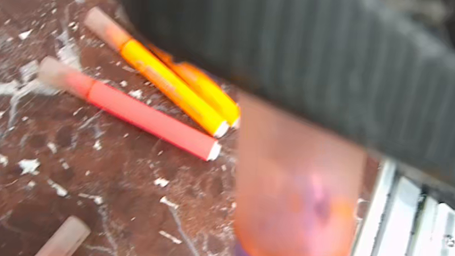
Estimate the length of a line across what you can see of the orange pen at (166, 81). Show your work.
Physical size ≈ 13.7 cm
Edge pixels: (88, 13), (225, 132)
Apparent size = √((225 − 88)² + (132 − 13)²) = 181 px
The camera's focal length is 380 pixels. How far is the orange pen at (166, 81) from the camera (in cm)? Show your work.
Depth = focal length × physical size ÷ apparent size = 380 × 13.7 ÷ 181 = 28.8 cm
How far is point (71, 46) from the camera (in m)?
0.288
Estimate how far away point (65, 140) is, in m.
0.256
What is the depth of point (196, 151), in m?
0.279
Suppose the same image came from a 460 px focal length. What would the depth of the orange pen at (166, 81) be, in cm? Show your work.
Depth = focal length × physical size ÷ apparent size = 460 × 13.7 ÷ 181 = 34.8 cm
